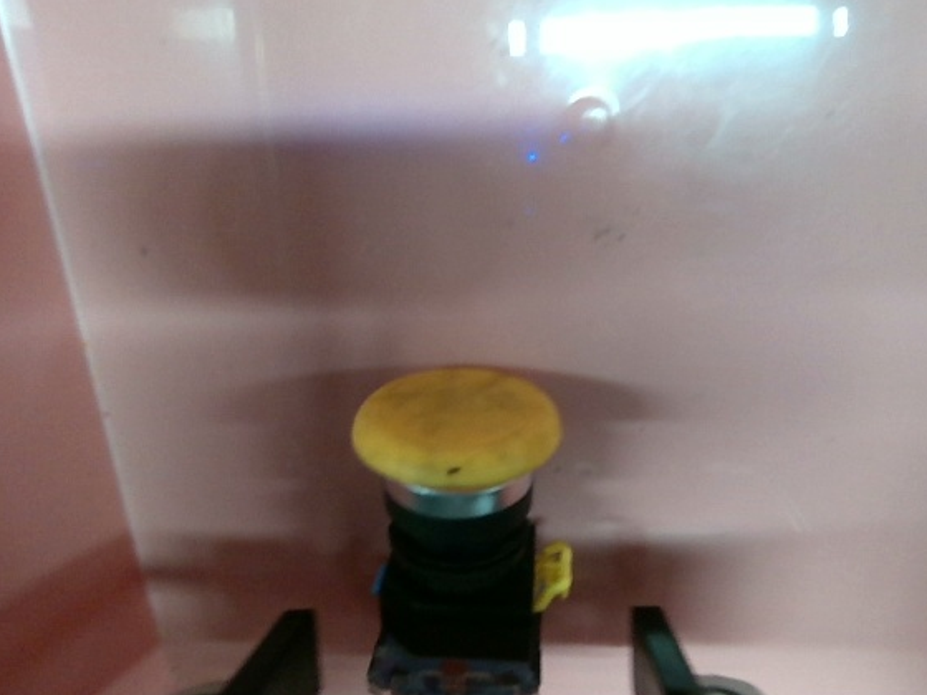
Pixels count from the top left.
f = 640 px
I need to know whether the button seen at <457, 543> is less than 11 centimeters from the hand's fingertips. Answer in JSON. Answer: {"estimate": true}
